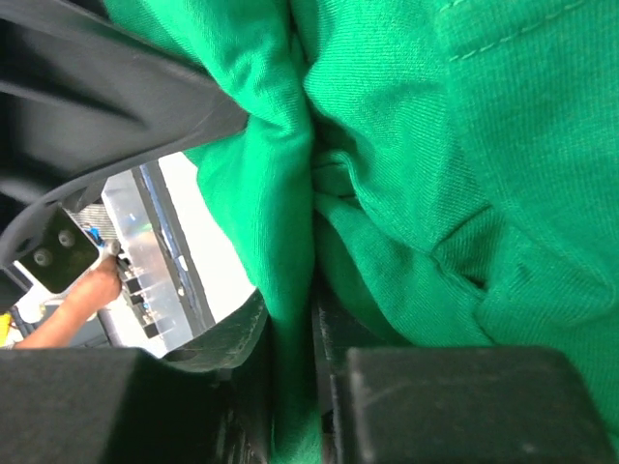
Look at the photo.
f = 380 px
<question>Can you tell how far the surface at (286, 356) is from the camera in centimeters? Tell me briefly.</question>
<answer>10.7 centimetres or so.</answer>
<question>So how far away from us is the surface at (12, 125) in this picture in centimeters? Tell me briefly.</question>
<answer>I'd say 12.5 centimetres.</answer>
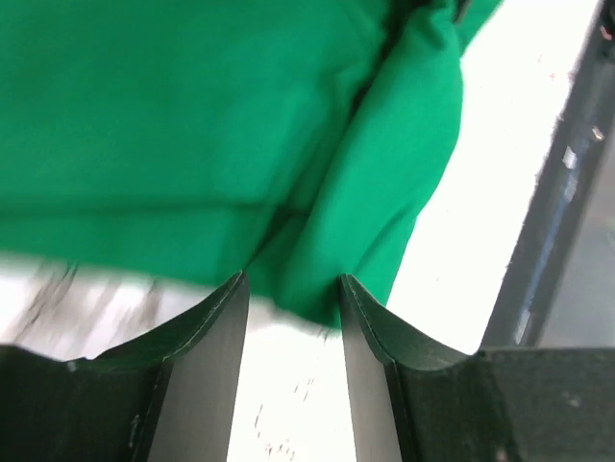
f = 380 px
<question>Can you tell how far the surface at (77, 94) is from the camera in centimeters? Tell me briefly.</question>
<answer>12.1 centimetres or so.</answer>
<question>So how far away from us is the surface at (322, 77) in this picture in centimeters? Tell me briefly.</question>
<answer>I'd say 16.6 centimetres.</answer>
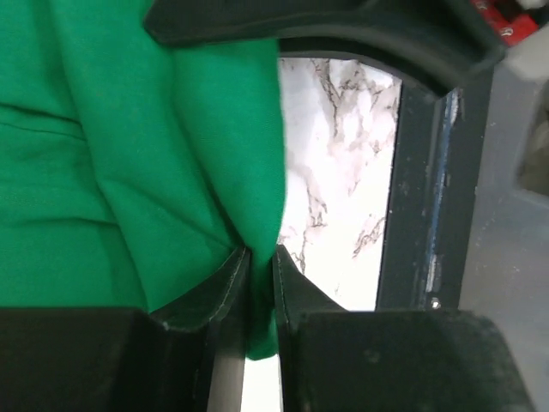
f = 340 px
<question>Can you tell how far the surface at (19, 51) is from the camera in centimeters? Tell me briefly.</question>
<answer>12.5 centimetres or so.</answer>
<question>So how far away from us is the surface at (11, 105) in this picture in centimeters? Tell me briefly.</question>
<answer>I'd say 12.6 centimetres.</answer>
